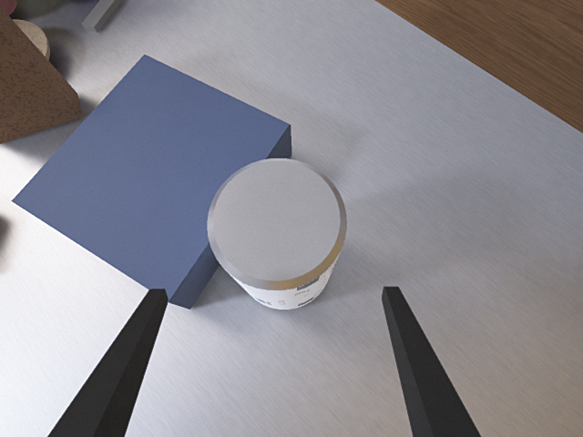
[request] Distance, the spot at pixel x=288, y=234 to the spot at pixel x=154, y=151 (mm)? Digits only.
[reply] 149
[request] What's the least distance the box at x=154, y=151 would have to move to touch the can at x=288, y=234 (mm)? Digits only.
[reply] 8
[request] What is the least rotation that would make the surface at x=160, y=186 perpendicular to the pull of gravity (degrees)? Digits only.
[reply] 0
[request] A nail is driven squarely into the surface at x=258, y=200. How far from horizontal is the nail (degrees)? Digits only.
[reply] 90
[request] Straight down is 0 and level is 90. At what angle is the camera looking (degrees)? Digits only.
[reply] 20
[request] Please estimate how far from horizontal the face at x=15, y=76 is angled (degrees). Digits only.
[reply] 90
